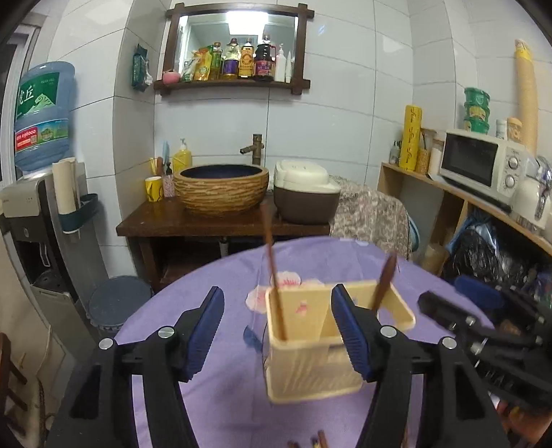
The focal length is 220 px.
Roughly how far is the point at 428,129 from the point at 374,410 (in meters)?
1.266

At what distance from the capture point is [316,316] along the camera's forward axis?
0.234 m

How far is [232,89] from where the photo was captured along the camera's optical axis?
93.8 centimetres

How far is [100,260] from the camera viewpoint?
738 millimetres

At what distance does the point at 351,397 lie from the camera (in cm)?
22.2

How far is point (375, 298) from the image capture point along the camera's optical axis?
0.734 ft

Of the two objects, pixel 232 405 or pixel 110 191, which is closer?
pixel 232 405

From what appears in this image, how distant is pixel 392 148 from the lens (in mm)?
1151

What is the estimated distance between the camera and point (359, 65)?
3.089 feet

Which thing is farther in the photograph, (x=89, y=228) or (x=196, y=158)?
(x=196, y=158)

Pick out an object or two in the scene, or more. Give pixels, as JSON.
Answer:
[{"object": "thin brown chopstick", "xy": [272, 275]}]

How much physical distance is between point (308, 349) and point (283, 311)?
0.224 feet

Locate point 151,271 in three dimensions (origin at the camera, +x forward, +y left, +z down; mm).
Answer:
(774, 502, 186)

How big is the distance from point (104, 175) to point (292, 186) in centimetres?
70.3

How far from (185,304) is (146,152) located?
2.828ft

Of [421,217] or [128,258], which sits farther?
[421,217]

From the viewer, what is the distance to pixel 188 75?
0.795m

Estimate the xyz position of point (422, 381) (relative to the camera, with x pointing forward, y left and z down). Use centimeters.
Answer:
(22.1, -22.9, 24.4)
